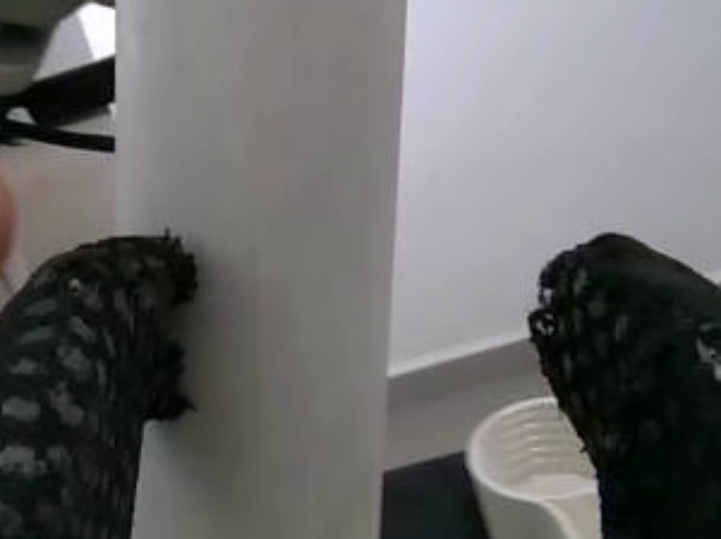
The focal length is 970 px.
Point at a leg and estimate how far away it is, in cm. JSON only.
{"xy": [271, 245], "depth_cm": 10.6}
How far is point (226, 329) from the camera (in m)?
0.105
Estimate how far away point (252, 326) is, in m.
0.105
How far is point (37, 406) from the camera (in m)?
0.069
